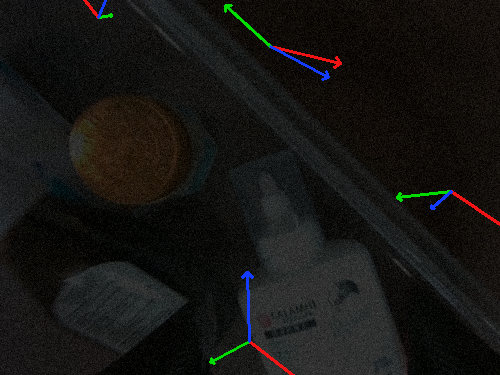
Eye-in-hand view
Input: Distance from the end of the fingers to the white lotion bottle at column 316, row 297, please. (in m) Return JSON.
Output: {"result_m": 0.045}
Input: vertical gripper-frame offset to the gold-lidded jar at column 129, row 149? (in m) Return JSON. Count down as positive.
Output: {"down_m": -0.034}
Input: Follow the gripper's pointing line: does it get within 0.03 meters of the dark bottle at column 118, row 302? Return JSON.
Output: {"result": false}
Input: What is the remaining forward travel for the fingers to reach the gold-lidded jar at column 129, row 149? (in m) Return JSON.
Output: {"result_m": 0.040}
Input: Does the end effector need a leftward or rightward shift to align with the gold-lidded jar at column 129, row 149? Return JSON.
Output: {"result": "left"}
